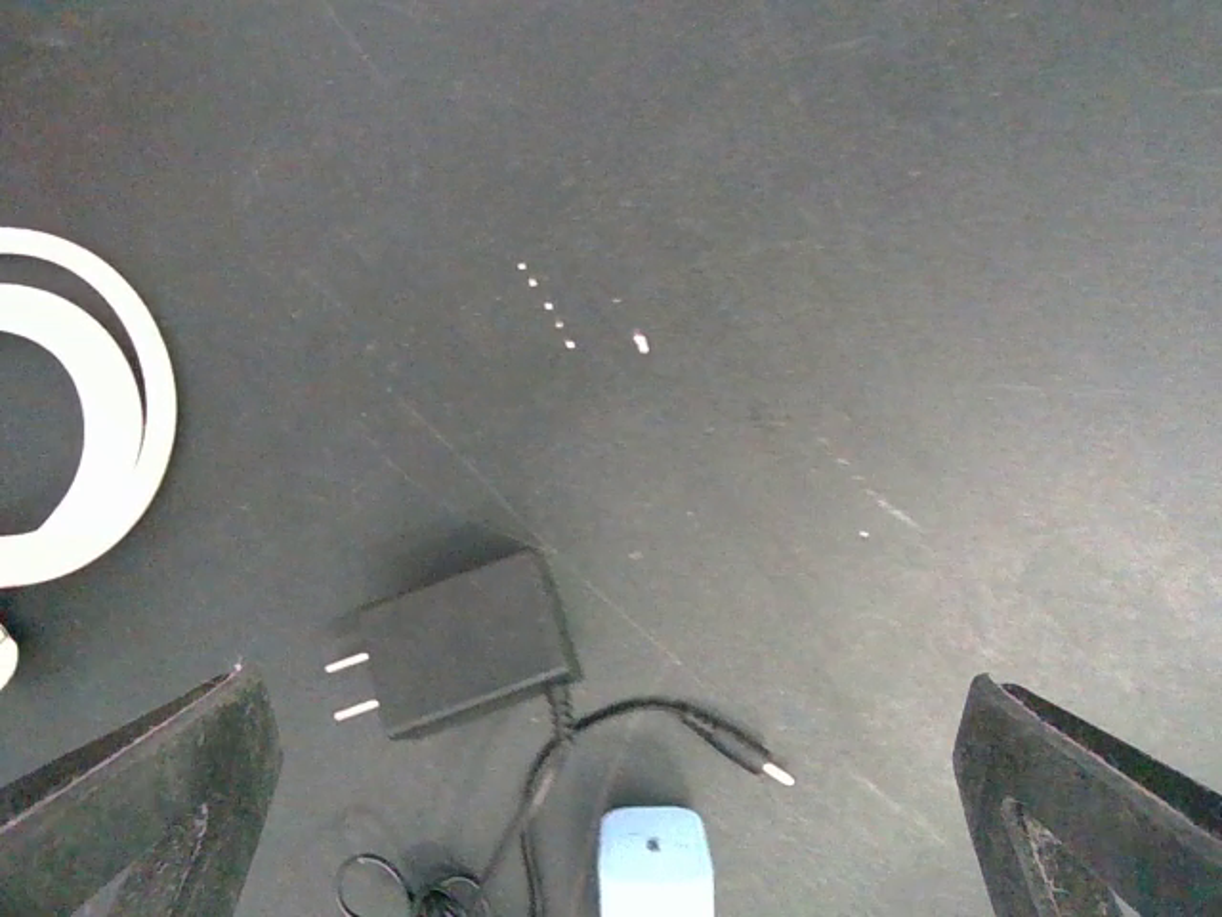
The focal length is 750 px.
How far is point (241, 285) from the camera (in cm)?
21.8
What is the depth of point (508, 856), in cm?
21.5
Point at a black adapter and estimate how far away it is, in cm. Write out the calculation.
Pixel: (472, 644)
Opposite edges: (372, 680), (560, 611)
Size in pixels = sqrt((560 - 372)^2 + (680 - 611)^2) = 200 px
Real size ≈ 5.0 cm
Depth = focal length * real size / size in pixels = 750 * 5.0 / 200 = 18.8 cm
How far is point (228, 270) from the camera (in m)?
0.218
